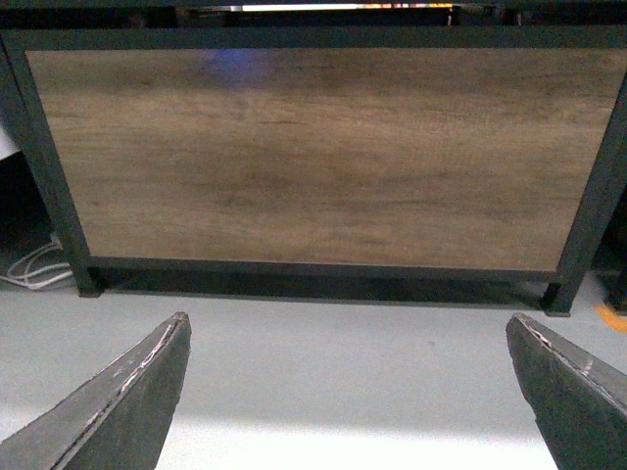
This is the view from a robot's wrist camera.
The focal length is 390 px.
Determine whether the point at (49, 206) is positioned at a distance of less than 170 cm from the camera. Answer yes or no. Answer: yes
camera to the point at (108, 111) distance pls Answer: 65 cm
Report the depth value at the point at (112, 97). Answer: 64 cm
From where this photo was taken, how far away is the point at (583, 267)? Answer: 76 cm
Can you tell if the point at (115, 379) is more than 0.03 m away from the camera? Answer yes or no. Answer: yes
